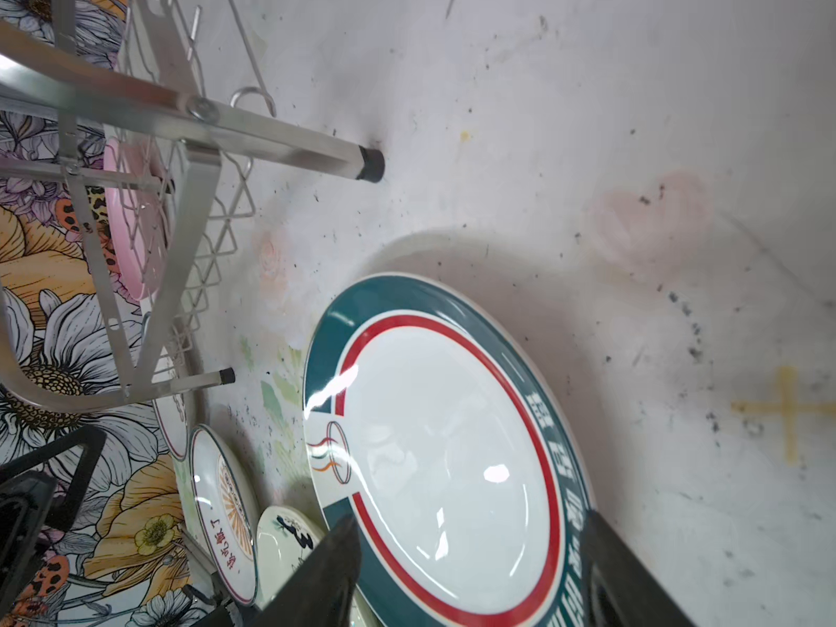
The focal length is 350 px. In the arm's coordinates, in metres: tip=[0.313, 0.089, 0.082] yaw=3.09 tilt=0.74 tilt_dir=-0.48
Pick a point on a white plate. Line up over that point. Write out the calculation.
White plate: at (291, 536)
Spot straight below the gripper: (551, 453)
Error right in the picture ≈ -0.255 m
Error up in the picture ≈ -0.165 m
Picture right, in the arm's axes = (cos(yaw), sin(yaw)) = (cos(3.09), sin(3.09)) = (-0.999, 0.052)
Picture up, in the arm's axes = (-sin(yaw), cos(yaw)) = (-0.052, -0.999)
Move = error right × picture right + error up × picture up = -0.255 × (-0.999, 0.052) + (-0.165) × (-0.052, -0.999) = (0.263, 0.152) m
Target = tip + move = (0.313, 0.089) + (0.263, 0.152) = (0.576, 0.241) m
Length of the move = √(0.263² + 0.152²) = 0.304 m
Lined up to begin with (within 0.02 m)? 0.304 ≥ 0.02, so no
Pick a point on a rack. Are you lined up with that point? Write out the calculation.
Rack: at (200, 139)
Spot straight below the gripper: (551, 453)
Error right in the picture ≈ -0.118 m
Error up in the picture ≈ 0.110 m
Picture right, in the arm's axes = (cos(yaw), sin(yaw)) = (cos(3.09), sin(3.09)) = (-0.999, 0.052)
Picture up, in the arm's axes = (-sin(yaw), cos(yaw)) = (-0.052, -0.999)
Move = error right × picture right + error up × picture up = -0.118 × (-0.999, 0.052) + 0.110 × (-0.052, -0.999) = (0.112, -0.116) m
Target = tip + move = (0.313, 0.089) + (0.112, -0.116) = (0.425, -0.027) m
Length of the move = √(0.112² + (-0.116)²) = 0.161 m
Lined up (within 0.02 m)? 0.161 ≥ 0.02, so no
